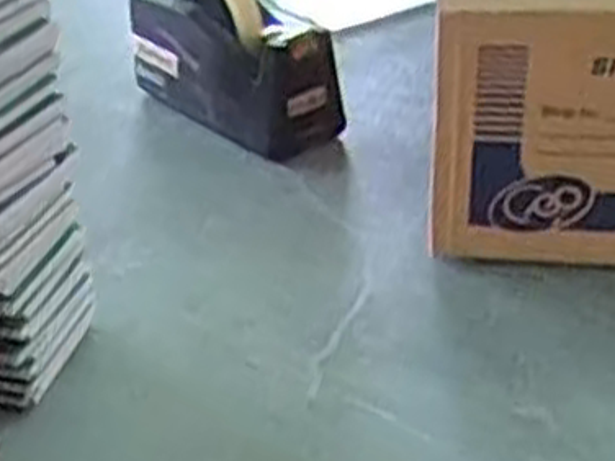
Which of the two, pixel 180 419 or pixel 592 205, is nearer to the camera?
pixel 180 419

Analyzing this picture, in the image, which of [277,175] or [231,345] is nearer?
[231,345]

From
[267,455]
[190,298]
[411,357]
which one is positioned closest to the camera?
[267,455]

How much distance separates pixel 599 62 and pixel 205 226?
11.07 inches

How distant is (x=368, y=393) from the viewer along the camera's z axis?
659 millimetres

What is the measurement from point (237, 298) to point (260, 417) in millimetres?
118

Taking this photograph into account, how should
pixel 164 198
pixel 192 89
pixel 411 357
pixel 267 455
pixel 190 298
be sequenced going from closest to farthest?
1. pixel 267 455
2. pixel 411 357
3. pixel 190 298
4. pixel 164 198
5. pixel 192 89

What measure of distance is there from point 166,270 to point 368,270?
135mm

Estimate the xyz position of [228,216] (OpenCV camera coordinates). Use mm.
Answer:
(-55, -10, 814)

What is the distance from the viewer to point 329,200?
0.866 m

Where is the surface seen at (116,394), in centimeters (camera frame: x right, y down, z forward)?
(-11.0, 9.5, 67.3)

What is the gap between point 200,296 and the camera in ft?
2.483

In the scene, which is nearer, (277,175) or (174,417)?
(174,417)

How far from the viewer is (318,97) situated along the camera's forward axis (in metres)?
0.904

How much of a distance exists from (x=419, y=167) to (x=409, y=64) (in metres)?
0.197

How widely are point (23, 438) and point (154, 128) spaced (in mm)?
420

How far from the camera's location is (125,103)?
106.5 cm

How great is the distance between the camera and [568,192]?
0.751 meters

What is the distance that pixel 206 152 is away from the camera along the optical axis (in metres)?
0.937

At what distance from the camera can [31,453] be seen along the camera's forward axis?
0.622m

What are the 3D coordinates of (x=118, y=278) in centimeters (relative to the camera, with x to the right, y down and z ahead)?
(-12.6, 3.2, 77.9)

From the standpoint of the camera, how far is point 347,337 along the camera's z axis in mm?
716
